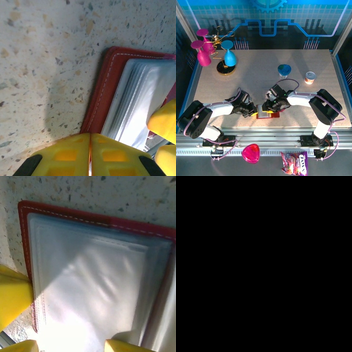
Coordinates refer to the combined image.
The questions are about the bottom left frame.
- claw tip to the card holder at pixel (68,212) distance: 6.6 cm.
